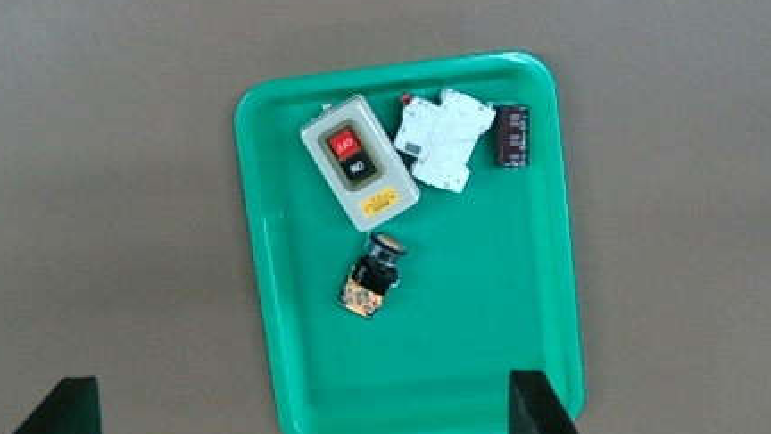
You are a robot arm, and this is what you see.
1. What's the lateral misalignment of the yellow label relative to the jaws, in cm?
That's 3.5 centimetres right.
2. How much farther forward along the approach axis is the yellow label than the fingertips, in cm?
Approximately 38.4 centimetres.
